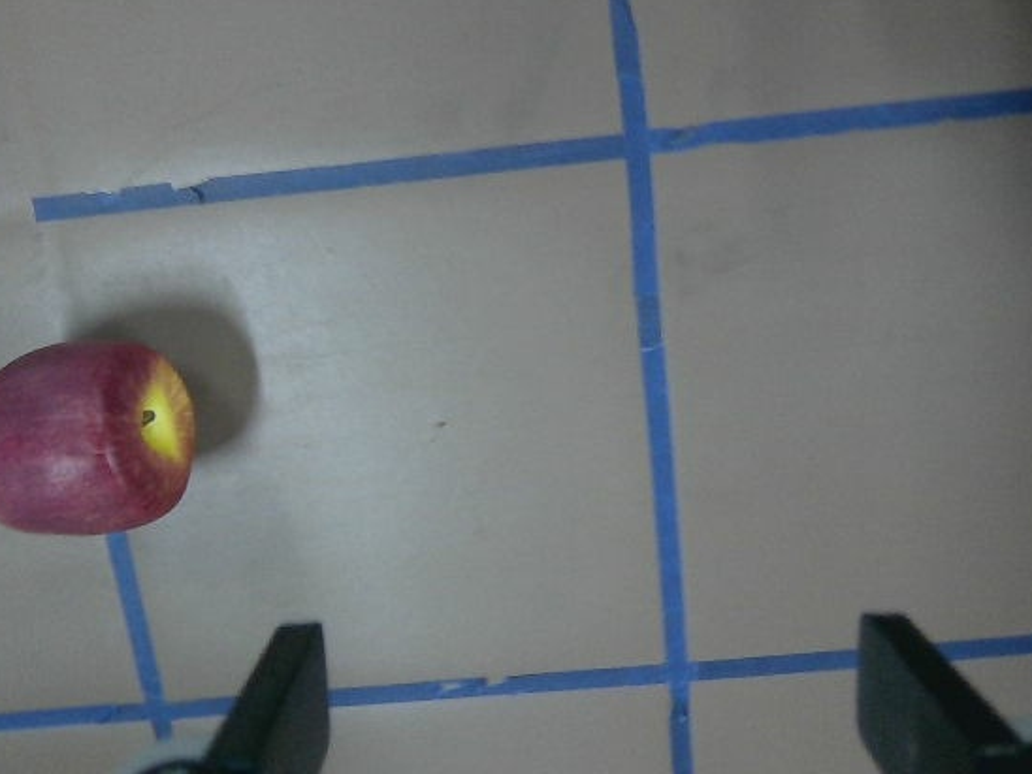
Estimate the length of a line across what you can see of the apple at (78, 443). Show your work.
True size ≈ 7.2 cm
Endpoints: (78, 343), (78, 533)
Size in the image = 533 - 343 = 190 px
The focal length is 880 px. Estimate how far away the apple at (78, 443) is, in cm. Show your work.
Depth = focal length × true size / size in the image = 880 × 7.2 / 190 = 33.3 cm
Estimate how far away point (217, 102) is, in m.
0.350
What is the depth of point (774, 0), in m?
0.336
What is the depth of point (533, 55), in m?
0.343
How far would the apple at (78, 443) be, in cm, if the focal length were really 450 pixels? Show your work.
Depth = focal length × true size / size in the image = 450 × 7.2 / 190 = 17.1 cm
